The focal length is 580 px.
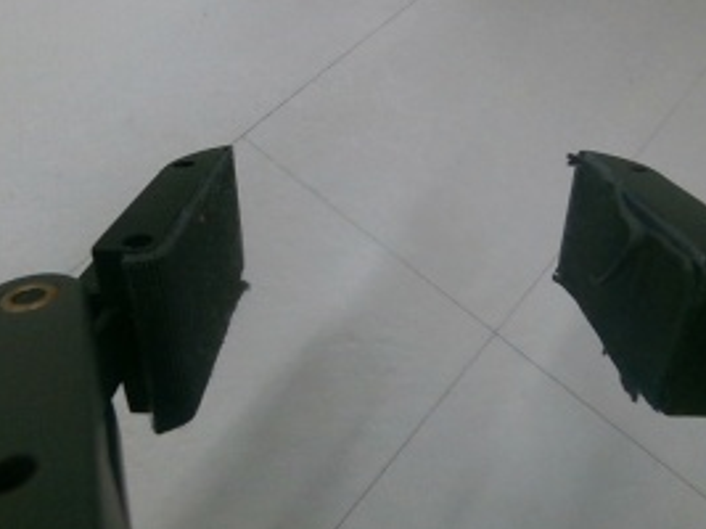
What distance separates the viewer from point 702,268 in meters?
0.073

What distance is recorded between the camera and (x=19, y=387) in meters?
0.064

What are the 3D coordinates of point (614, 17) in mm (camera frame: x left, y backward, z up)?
(-90, -192, 85)

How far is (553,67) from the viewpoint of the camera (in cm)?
18.2

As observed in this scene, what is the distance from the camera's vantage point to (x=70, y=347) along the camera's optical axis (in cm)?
6.9

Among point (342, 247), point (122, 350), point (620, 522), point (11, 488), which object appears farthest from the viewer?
point (342, 247)

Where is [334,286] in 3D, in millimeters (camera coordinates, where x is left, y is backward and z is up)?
(5, -149, -6)

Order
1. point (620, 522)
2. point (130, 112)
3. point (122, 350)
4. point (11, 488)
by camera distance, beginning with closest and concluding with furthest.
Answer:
point (11, 488) → point (122, 350) → point (620, 522) → point (130, 112)

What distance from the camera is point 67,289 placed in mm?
78

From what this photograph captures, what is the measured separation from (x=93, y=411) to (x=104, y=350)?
1.6 cm

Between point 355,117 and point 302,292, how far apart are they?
0.059 metres

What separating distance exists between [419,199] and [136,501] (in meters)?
0.102

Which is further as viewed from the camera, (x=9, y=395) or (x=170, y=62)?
(x=170, y=62)

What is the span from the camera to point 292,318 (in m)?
0.145

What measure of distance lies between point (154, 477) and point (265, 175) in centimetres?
8.3

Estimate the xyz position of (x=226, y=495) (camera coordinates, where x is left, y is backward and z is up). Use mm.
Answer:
(28, -127, -50)

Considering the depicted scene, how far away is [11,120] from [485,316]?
151 mm

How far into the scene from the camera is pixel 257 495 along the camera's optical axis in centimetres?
12.7

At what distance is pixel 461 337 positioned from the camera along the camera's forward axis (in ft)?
0.469

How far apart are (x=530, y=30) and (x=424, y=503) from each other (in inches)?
5.99

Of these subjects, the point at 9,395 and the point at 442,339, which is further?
the point at 442,339

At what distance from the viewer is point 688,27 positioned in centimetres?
19.0
